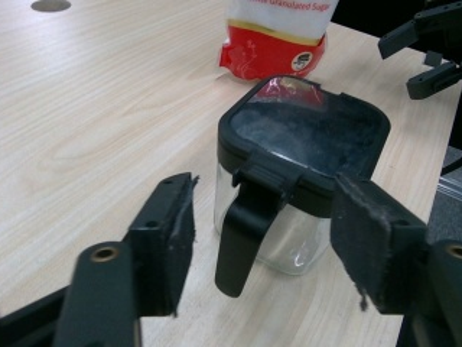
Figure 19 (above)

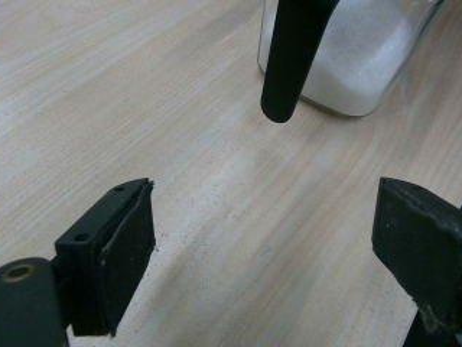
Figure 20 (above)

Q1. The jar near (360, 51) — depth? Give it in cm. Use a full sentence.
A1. The z-distance from the camera to the jar near (360, 51) is 13.8 cm.

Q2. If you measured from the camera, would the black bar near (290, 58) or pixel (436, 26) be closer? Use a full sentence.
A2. Of the black bar near (290, 58) and pixel (436, 26), the shallower in depth is the black bar near (290, 58).

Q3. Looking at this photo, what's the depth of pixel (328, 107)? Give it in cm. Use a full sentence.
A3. The estimated depth of pixel (328, 107) from the camera is 16.4 cm.

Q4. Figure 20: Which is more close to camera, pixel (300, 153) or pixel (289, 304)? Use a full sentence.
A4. Checking pixel (300, 153) against pixel (289, 304), the one with less depth is pixel (289, 304).

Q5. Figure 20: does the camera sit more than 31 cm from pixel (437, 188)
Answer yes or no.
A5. No

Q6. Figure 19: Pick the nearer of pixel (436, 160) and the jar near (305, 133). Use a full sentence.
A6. In the comparison between pixel (436, 160) and the jar near (305, 133), the closer to the camera is the jar near (305, 133).

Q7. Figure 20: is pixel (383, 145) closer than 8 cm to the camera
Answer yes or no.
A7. No

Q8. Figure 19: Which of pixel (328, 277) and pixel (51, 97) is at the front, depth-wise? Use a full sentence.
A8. Pixel (328, 277) and pixel (51, 97) differ in depth, and the closer of them is pixel (328, 277).

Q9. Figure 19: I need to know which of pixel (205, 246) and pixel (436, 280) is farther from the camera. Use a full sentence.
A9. Between pixel (436, 280) and pixel (205, 246), the one that lies farther from the camera is pixel (205, 246).

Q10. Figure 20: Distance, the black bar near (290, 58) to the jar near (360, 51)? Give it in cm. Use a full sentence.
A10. The jar near (360, 51) lies at a distance from the black bar near (290, 58) of about 4.5 cm.

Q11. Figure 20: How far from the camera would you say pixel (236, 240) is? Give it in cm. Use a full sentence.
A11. The estimated depth of pixel (236, 240) from the camera is 12.9 cm.

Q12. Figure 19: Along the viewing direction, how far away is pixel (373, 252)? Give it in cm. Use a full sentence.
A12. The camera's distance to pixel (373, 252) comes out to 7.6 cm.

